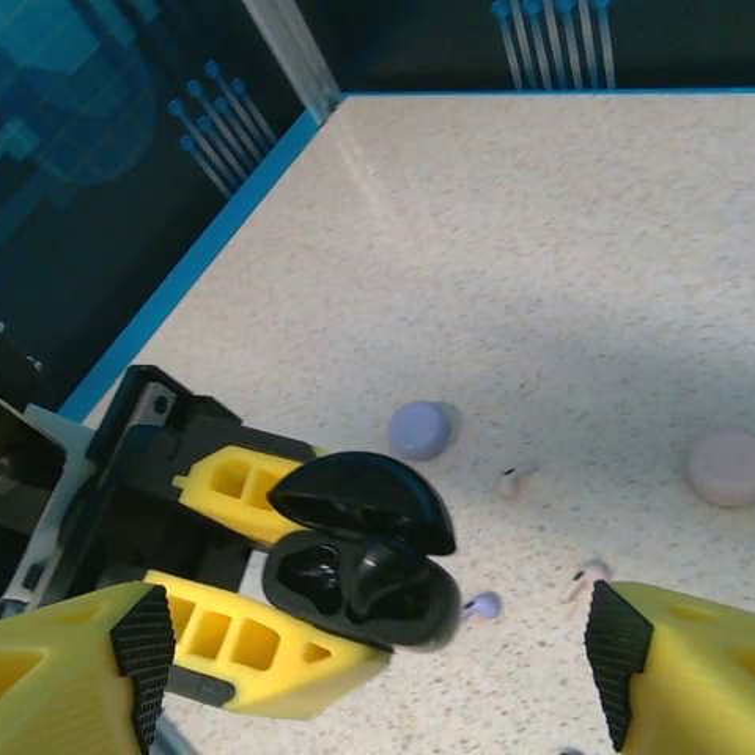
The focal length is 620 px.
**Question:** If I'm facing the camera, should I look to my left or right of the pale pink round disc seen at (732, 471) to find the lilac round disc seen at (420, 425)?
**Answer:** right

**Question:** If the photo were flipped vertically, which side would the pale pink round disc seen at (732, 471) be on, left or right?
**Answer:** right

